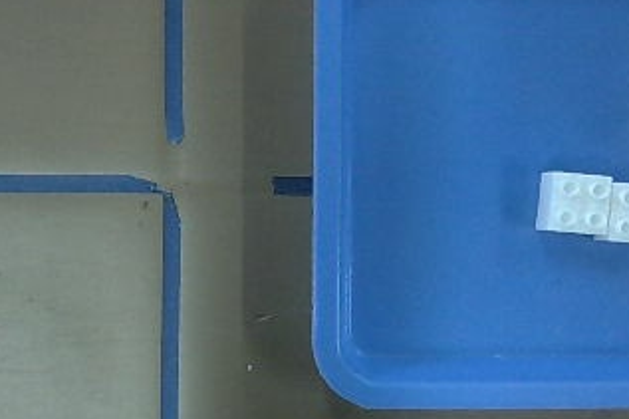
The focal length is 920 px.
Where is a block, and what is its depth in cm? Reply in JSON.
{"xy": [574, 203], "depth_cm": 49.5}
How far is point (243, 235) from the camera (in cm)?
51.4
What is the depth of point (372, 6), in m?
0.505
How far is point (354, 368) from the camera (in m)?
0.495
